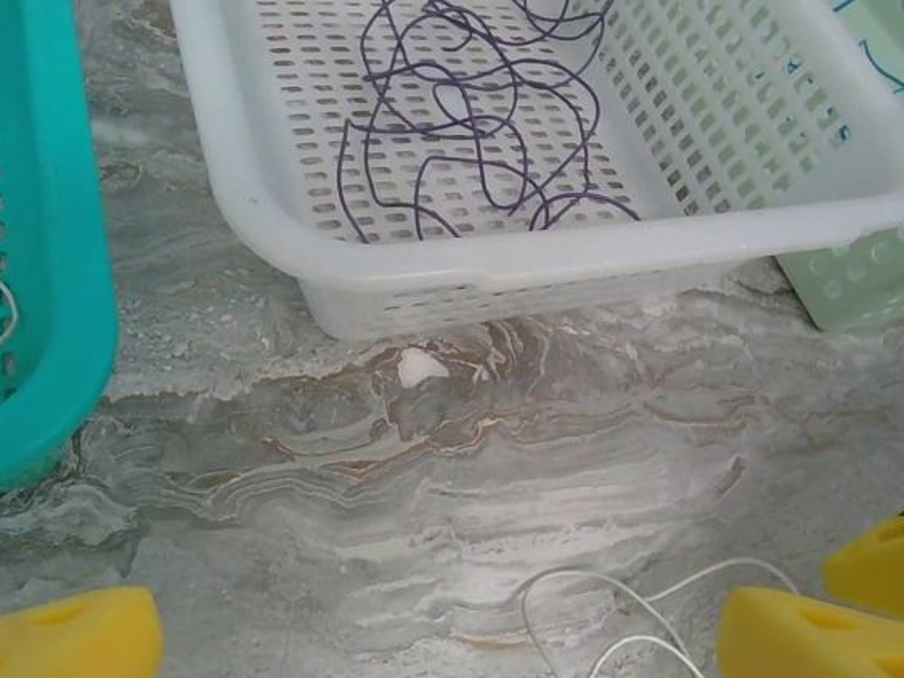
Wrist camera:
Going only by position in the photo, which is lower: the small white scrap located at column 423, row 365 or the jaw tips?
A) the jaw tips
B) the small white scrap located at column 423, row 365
A) the jaw tips
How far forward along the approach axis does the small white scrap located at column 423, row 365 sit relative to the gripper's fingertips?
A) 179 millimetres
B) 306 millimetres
A) 179 millimetres
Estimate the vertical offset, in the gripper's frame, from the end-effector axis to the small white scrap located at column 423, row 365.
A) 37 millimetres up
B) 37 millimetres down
B) 37 millimetres down
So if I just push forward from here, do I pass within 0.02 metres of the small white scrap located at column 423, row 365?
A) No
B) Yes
A) No
